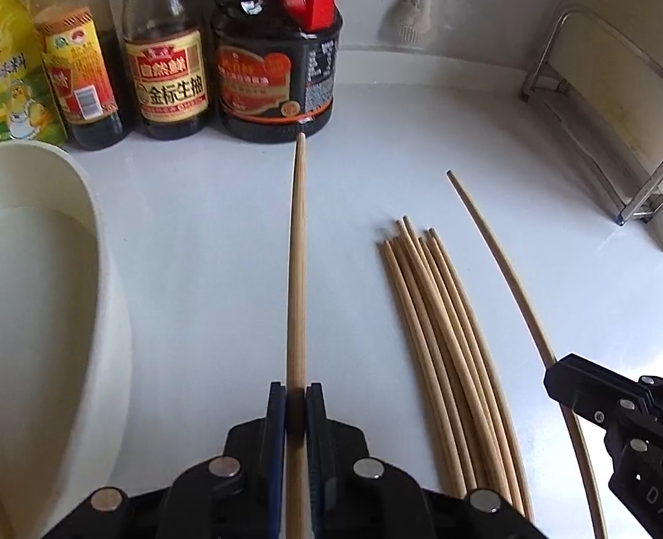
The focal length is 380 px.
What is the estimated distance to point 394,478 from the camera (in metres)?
0.074

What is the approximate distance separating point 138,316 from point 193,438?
3.28 inches

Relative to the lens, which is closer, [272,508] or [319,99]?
[272,508]

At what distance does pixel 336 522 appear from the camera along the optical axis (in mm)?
64

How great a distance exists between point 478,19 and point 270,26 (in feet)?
0.865

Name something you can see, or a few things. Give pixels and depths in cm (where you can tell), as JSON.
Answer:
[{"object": "white oval bowl", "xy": [105, 280], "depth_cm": 13.1}, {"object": "metal rack", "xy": [623, 131]}, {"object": "dark jug", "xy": [277, 65], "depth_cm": 23.9}, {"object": "brush", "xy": [410, 18], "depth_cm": 31.3}]

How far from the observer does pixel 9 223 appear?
203 mm

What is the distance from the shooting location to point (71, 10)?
0.172 metres

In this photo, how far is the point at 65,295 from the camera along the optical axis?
184mm

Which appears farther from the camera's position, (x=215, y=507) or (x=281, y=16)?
(x=281, y=16)

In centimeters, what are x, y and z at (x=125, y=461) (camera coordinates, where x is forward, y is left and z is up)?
(16.4, 11.0, -10.3)

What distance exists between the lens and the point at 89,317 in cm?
18.0

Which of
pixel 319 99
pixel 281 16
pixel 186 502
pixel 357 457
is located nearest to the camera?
pixel 186 502

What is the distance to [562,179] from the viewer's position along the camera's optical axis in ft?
1.128

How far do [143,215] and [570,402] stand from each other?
0.286 meters

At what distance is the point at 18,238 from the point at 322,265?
218 millimetres

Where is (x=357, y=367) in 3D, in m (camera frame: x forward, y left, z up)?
(0.212, -0.015, -0.056)

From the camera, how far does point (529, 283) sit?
0.262m
